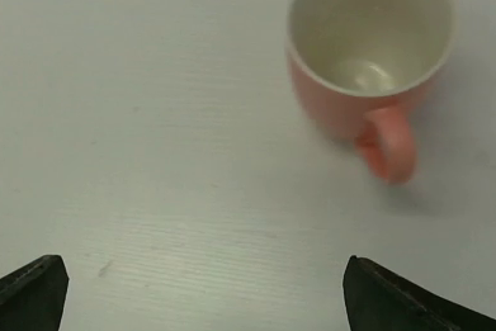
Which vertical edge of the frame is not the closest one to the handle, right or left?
left
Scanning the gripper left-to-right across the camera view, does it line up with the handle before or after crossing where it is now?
after
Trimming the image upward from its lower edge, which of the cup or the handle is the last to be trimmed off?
the cup
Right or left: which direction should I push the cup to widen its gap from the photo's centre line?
right
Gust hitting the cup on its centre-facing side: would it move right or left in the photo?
right
